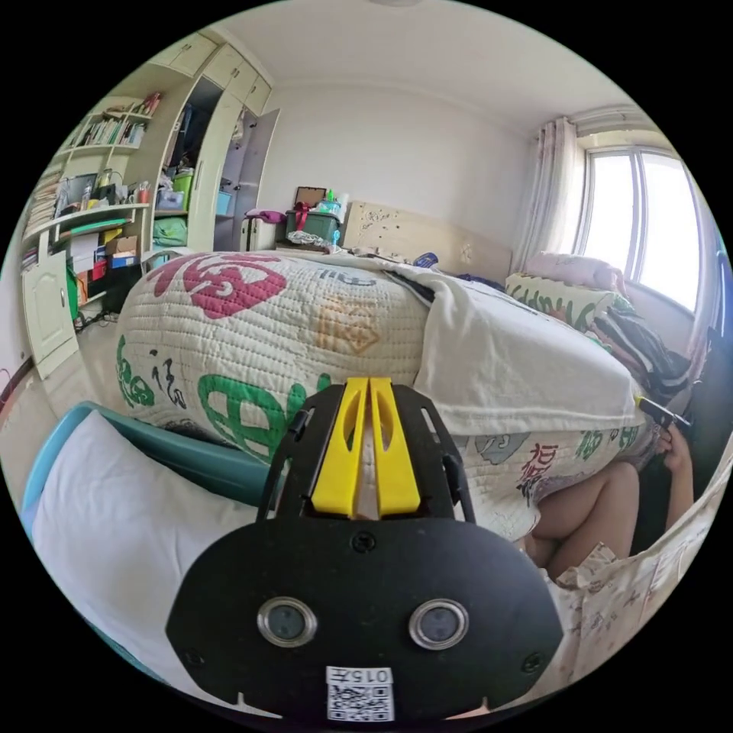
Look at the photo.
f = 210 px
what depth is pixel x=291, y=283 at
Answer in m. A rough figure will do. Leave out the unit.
0.3
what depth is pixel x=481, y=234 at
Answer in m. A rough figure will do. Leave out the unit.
2.4
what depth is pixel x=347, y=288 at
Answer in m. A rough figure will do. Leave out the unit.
0.3
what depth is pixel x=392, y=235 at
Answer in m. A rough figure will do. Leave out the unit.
2.4
